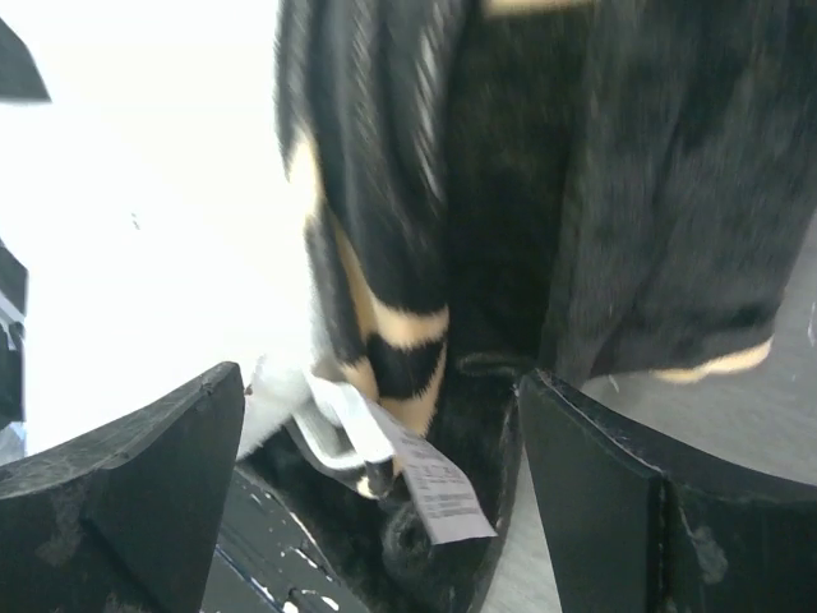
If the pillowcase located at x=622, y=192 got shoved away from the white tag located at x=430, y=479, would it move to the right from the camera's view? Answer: yes
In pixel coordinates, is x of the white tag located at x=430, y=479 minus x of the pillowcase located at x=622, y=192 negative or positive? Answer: negative
